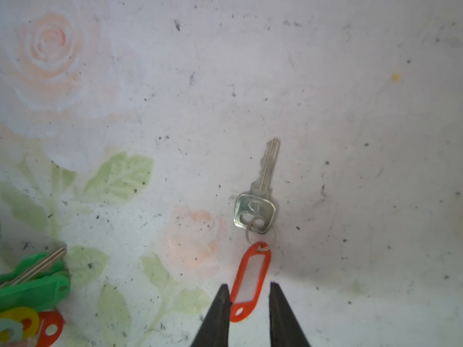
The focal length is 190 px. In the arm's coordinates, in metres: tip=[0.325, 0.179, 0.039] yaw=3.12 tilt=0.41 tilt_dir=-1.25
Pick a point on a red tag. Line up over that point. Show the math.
Red tag: pixel (241, 308)
Spot straight below the gripper: (253, 265)
Gap right in the image ≈ -0.007 m
Gap up in the image ≈ -0.026 m
Image right, in the arm's axes = (cos(yaw), sin(yaw)) = (cos(3.12), sin(3.12)) = (-1.000, 0.022)
Image up, in the arm's axes = (-sin(yaw), cos(yaw)) = (-0.022, -1.000)
Move = gap right * image right + gap up * image up = -0.007 * (-1.000, 0.022) + (-0.026) * (-0.022, -1.000) = (0.008, 0.026) m
New position = tip + move = (0.325, 0.179) + (0.008, 0.026) = (0.333, 0.205) m
Distance to move = sqrt(0.008^2 + 0.026^2) = 0.027 m
Already lined up (within 0.02 m)? 0.027 >= 0.02, so no
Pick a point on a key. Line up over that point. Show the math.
Key: pixel (255, 205)
Spot straight below the gripper: (253, 265)
Gap right in the image ≈ 0.001 m
Gap up in the image ≈ 0.035 m
Image right, in the arm's axes = (cos(yaw), sin(yaw)) = (cos(3.12), sin(3.12)) = (-1.000, 0.022)
Image up, in the arm's axes = (-sin(yaw), cos(yaw)) = (-0.022, -1.000)
Move = gap right * image right + gap up * image up = 0.001 * (-1.000, 0.022) + 0.035 * (-0.022, -1.000) = (-0.002, -0.035) m
New position = tip + move = (0.325, 0.179) + (-0.002, -0.035) = (0.323, 0.144) m
Distance to move = sqrt((-0.002)^2 + (-0.035)^2) = 0.035 m
Already lined up (within 0.02 m)? 0.035 >= 0.02, so no
